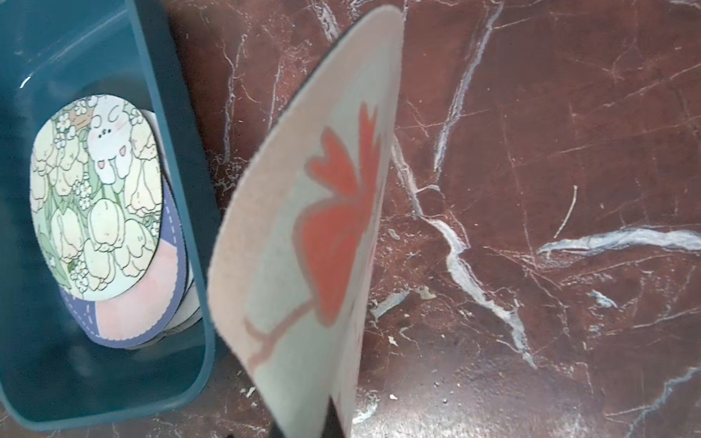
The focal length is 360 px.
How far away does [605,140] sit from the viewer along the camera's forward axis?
251 mm

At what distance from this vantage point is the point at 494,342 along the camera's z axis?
0.27m

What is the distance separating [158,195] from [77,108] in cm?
13.2

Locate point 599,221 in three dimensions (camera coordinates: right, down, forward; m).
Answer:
(0.156, 0.001, 0.254)

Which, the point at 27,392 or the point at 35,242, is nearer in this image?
the point at 27,392

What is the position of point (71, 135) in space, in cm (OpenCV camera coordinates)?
(-26.5, -7.4, 30.5)

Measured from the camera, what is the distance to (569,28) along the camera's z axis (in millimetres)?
252

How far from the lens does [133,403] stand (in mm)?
264

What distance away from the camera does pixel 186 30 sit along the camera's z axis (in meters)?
0.31

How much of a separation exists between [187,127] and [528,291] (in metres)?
0.28

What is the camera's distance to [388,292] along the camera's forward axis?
284 millimetres

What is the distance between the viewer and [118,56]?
0.33m

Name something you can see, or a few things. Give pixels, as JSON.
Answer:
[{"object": "red flower", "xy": [316, 226]}]

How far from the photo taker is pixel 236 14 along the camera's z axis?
303 mm

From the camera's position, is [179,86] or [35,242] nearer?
[179,86]

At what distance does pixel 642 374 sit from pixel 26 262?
523 millimetres

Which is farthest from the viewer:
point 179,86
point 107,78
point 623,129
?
point 107,78

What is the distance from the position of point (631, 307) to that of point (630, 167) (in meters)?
0.08
